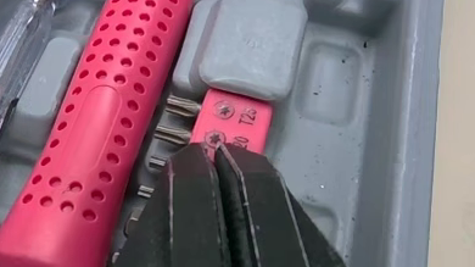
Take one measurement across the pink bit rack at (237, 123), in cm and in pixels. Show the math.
Actual span ≈ 1.6 cm
Endpoints: (198, 114), (268, 130)
Apparent span = √((268 - 198)² + (130 - 114)²) = 72 px
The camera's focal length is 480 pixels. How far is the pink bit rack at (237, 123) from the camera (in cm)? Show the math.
Depth = focal length × actual span / apparent span = 480 × 1.6 / 72 = 10.7 cm
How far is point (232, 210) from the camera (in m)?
0.076
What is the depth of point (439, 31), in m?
0.116
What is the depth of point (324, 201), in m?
0.112
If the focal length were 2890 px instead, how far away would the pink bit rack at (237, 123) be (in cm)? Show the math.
Depth = focal length × actual span / apparent span = 2890 × 1.6 / 72 = 64.2 cm
